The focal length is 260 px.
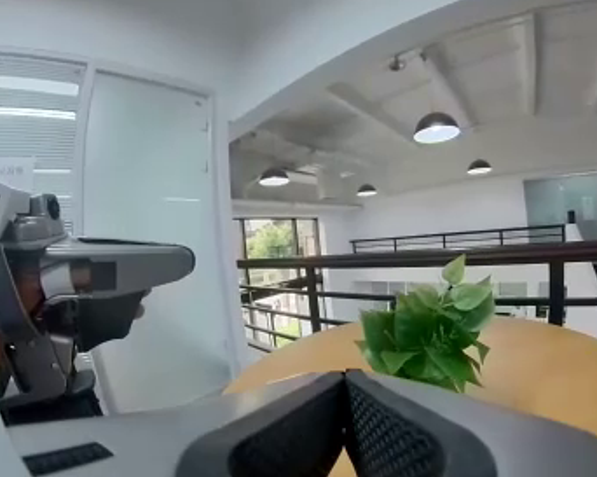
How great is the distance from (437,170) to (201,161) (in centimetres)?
567.8

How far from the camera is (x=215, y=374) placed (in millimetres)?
2017

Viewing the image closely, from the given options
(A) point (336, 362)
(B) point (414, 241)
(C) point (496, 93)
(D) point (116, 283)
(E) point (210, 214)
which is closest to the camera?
(D) point (116, 283)

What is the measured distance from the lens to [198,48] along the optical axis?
1.962 meters

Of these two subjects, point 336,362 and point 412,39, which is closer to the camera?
point 336,362

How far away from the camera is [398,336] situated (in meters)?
0.323

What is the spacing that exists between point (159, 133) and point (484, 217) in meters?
6.310

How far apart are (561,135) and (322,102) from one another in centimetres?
514.6

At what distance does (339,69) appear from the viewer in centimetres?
150.5

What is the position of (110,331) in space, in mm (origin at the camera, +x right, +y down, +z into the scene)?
(-155, 73, 193)

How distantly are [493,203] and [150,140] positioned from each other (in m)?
6.406

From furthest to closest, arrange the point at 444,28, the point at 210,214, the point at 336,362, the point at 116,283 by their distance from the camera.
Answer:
1. the point at 210,214
2. the point at 444,28
3. the point at 336,362
4. the point at 116,283

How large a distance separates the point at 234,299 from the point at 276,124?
3811mm

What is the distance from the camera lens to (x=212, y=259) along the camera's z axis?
2064 mm

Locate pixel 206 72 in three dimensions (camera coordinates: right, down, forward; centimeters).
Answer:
(-81.3, -138.9, 203.0)

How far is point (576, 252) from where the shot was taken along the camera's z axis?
2.171 feet

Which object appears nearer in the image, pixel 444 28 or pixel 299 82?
pixel 444 28

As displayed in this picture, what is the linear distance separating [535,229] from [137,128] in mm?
6967

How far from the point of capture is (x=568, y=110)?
3.596 meters

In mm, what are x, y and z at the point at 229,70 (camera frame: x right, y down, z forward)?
(-653, -1478, 2146)

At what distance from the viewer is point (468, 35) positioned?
2.547 meters

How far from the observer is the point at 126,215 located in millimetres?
1673

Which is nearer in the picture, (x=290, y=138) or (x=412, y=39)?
(x=412, y=39)
